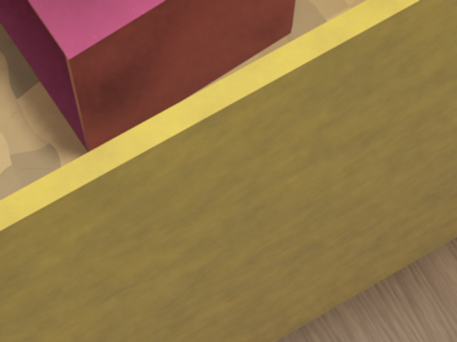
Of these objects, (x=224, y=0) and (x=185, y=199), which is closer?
(x=185, y=199)

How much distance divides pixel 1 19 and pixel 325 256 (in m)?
0.498

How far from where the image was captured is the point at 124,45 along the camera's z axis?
59.50 inches

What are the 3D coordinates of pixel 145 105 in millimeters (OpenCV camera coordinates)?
(-81, -64, 1690)

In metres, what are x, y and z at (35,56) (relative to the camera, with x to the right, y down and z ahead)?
(-0.195, -0.116, 1.753)

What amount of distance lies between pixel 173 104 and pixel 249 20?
13.7 centimetres

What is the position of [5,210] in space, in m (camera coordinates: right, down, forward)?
(-0.161, 0.029, 1.255)

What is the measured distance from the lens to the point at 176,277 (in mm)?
1695

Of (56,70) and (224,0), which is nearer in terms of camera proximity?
(224,0)

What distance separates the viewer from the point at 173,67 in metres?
1.640

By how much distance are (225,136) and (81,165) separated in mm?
135

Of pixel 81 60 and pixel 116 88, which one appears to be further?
pixel 116 88

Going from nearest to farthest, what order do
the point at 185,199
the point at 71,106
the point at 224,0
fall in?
the point at 185,199 < the point at 224,0 < the point at 71,106

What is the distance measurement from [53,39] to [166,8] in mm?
294

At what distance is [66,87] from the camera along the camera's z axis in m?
1.744

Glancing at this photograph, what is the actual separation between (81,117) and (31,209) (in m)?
0.365

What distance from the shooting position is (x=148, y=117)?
5.675ft

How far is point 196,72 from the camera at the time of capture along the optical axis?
1.696m

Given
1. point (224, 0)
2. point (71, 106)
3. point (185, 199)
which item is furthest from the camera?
point (71, 106)

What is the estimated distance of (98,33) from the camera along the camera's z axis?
4.810 feet

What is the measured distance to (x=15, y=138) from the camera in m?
1.735

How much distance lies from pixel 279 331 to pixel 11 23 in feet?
2.385

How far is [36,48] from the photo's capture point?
1756 mm
